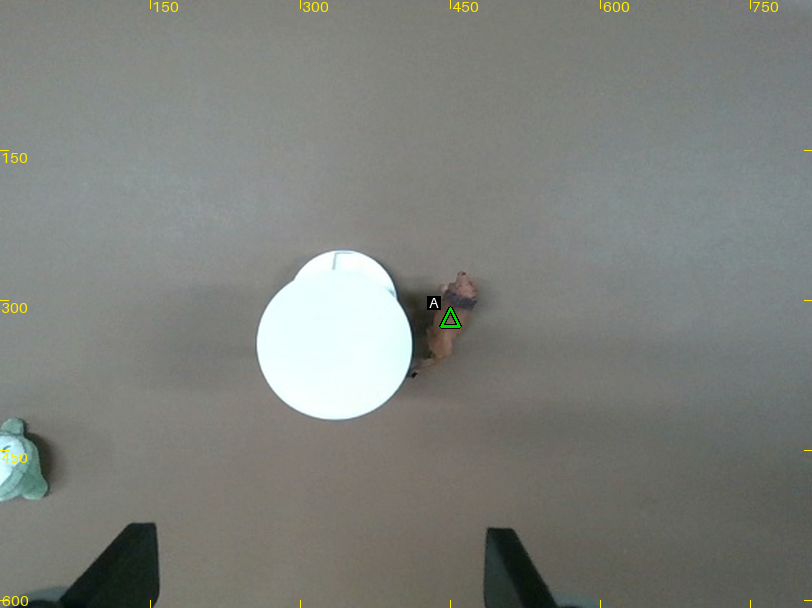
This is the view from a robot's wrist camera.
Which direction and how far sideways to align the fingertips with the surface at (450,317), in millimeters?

right: 105 millimetres

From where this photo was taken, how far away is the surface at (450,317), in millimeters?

573 millimetres

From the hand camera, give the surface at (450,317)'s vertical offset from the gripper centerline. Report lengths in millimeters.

up: 60 millimetres

